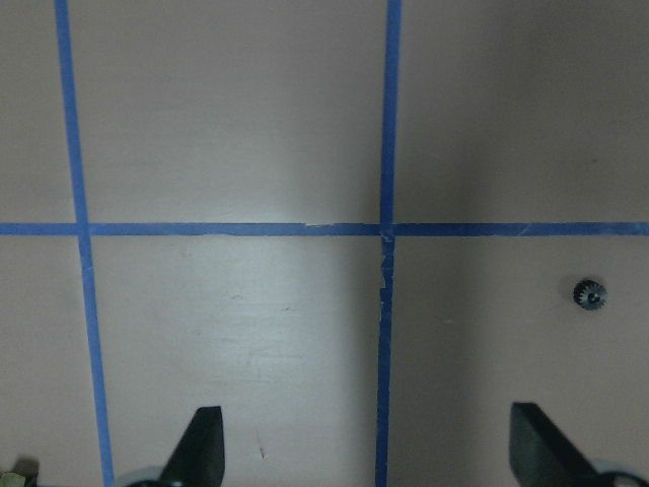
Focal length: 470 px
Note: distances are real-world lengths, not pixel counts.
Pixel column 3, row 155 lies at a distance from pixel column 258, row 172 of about 20 cm.
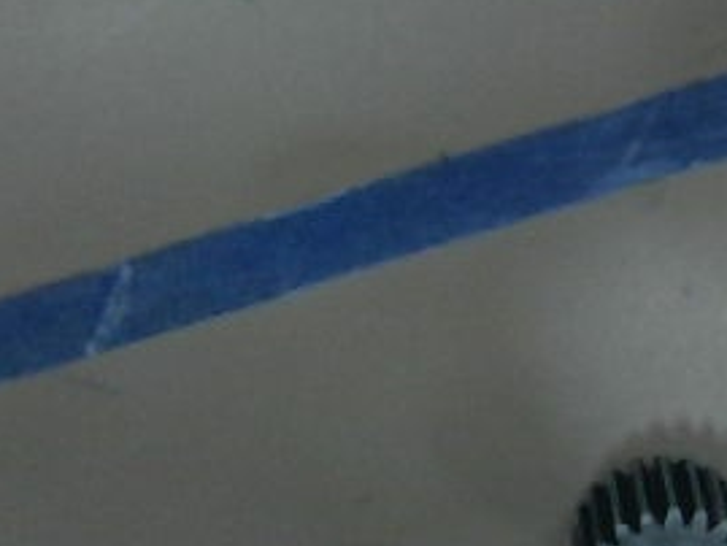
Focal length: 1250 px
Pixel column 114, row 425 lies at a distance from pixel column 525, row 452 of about 5 cm.
